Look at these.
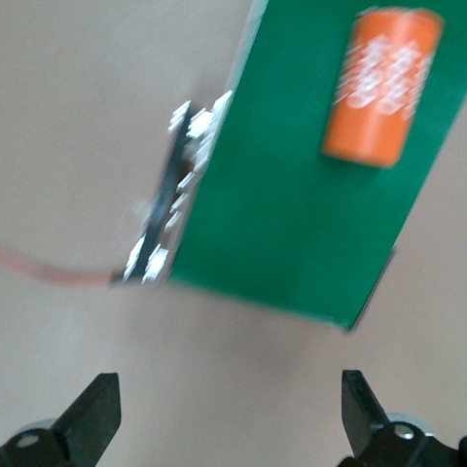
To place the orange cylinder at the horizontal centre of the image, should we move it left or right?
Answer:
left
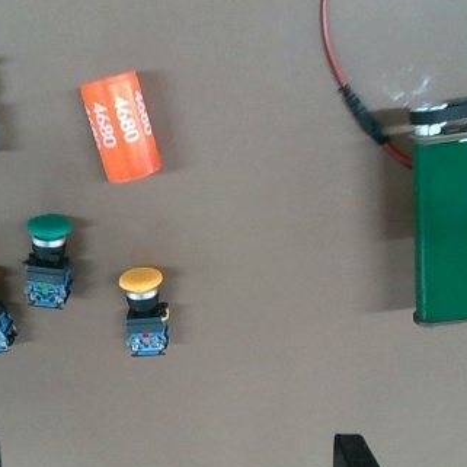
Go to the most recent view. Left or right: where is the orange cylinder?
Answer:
left
